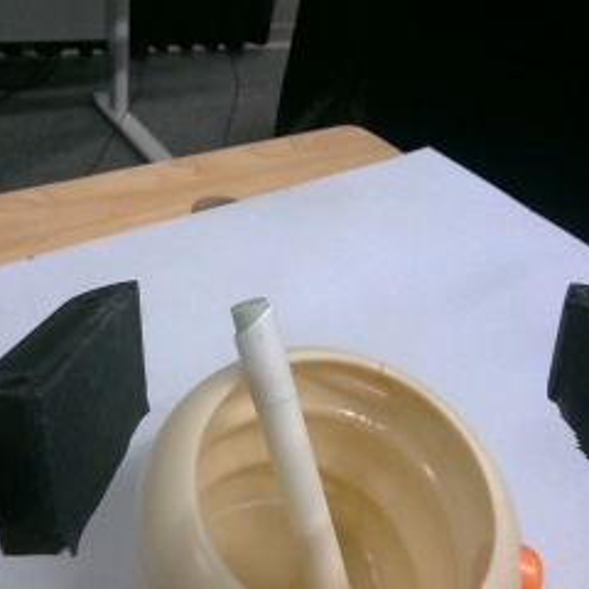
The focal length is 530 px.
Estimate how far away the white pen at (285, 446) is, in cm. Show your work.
Physical size ≈ 1.1 cm
Endpoints: (271, 451), (309, 440)
Apparent size = √((309 - 271)² + (451 - 440)²) = 40 px
Distance from the camera = focal length · physical size / apparent size = 530 · 1.1 / 40 = 14.6 cm
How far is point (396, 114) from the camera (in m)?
1.354
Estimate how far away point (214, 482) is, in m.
0.196
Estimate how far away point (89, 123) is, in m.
1.768
